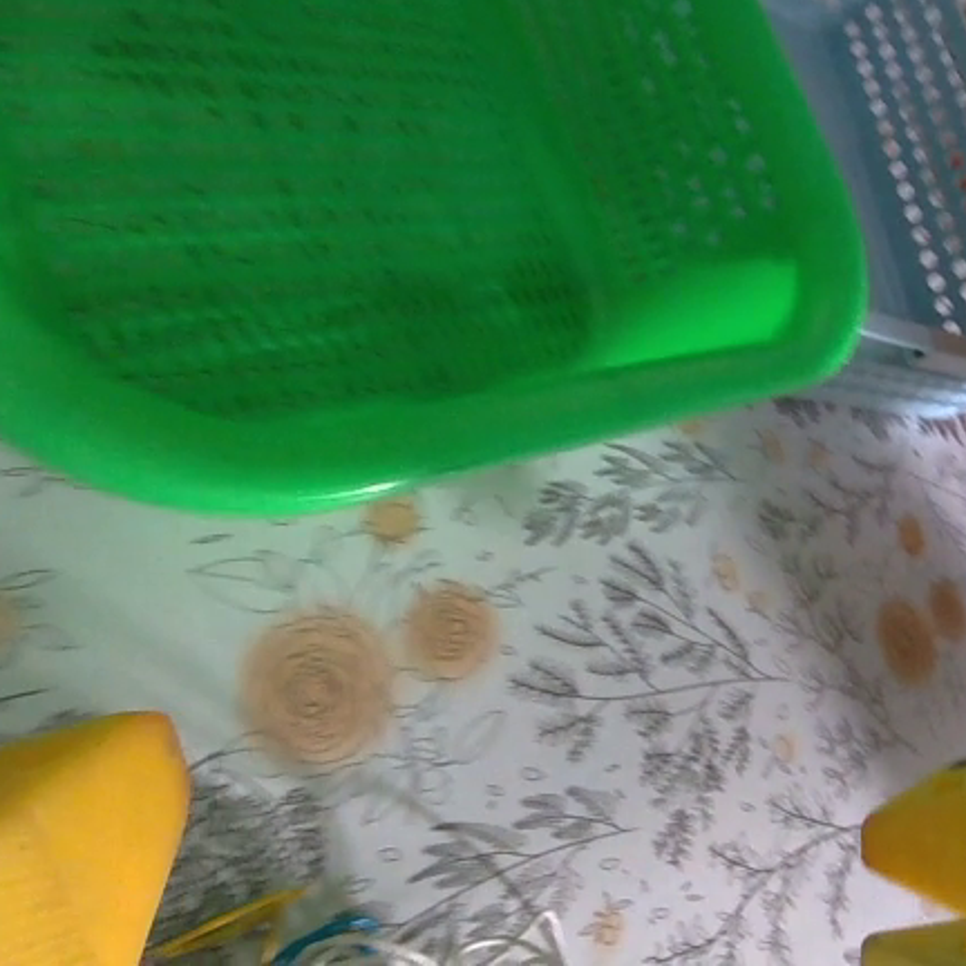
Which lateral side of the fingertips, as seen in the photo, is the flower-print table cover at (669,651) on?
right
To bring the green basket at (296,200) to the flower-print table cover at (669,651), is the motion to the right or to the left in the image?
right
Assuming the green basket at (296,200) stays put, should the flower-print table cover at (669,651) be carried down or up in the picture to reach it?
up
